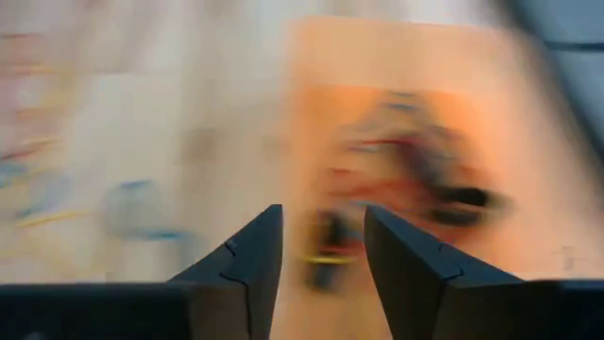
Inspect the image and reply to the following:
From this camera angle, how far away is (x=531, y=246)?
233mm

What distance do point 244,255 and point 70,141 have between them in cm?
25.7

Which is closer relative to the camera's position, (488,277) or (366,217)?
(488,277)

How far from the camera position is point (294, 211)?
9.30 inches

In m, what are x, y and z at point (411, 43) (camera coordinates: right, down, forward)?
(0.097, -0.108, 0.266)

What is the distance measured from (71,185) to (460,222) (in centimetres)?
30.0

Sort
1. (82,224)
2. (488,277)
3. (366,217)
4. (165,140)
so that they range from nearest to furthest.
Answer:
(488,277) < (366,217) < (82,224) < (165,140)

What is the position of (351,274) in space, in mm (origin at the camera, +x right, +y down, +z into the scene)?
(36, 74, 214)

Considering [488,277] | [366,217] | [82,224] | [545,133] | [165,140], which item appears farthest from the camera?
[545,133]

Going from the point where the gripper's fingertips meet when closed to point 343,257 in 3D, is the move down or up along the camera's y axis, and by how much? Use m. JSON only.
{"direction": "down", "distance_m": 0.044}

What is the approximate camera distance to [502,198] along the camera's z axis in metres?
0.249

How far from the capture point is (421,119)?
0.918 feet

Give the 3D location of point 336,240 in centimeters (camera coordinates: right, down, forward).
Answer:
(2.6, 5.2, 22.3)

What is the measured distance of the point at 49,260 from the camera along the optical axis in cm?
20.9

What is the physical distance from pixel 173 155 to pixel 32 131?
4.68 inches

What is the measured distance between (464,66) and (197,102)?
0.819 ft

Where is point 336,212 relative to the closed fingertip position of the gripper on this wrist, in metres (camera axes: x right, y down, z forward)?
(0.017, 0.015, 0.126)

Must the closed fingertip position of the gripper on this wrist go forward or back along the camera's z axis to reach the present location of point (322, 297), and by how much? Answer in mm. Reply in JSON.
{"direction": "forward", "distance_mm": 100}

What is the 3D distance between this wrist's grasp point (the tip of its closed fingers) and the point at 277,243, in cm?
3.0

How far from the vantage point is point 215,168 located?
0.813 feet

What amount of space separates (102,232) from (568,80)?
440mm

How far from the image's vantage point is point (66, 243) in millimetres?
214

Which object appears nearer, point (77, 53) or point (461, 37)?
point (461, 37)

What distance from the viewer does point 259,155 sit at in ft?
0.839

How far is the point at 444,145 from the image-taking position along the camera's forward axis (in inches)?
10.57

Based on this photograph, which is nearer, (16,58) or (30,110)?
(30,110)

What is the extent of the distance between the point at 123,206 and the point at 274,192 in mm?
113
